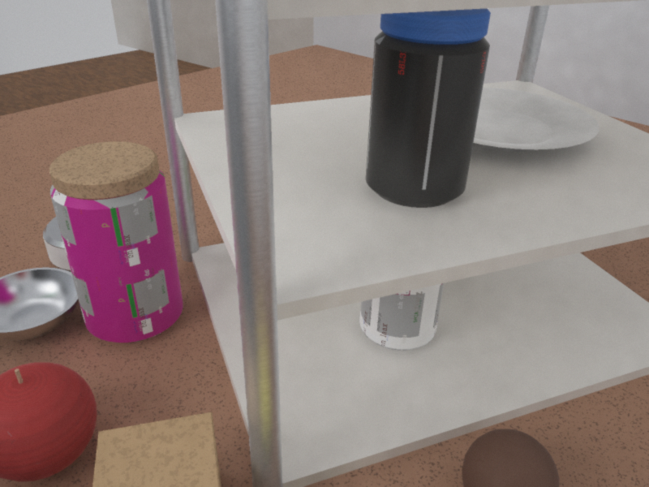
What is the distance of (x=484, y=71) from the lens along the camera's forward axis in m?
0.34

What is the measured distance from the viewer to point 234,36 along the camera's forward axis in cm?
20.0

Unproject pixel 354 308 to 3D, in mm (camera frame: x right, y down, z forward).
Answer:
(28, 59, 509)

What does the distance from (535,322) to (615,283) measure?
0.12 metres

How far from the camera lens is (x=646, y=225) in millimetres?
357

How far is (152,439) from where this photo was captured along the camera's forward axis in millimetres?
326

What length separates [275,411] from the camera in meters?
0.31

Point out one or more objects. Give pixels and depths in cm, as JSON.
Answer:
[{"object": "jar", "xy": [118, 239], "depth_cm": 42.0}, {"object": "bowl", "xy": [35, 302], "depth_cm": 51.7}]

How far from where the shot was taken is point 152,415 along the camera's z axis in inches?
16.32

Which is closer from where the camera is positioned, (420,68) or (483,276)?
(420,68)

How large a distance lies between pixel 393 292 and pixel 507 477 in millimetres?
127

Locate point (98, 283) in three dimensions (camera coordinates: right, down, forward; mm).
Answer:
(-177, 31, 439)

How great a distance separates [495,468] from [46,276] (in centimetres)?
42.1

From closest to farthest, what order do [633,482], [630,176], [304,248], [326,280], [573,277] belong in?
[326,280]
[304,248]
[633,482]
[630,176]
[573,277]

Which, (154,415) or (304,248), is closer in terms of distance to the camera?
(304,248)

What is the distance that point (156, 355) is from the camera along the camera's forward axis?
467 mm

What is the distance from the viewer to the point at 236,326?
1.592 ft

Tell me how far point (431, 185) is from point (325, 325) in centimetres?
18.5
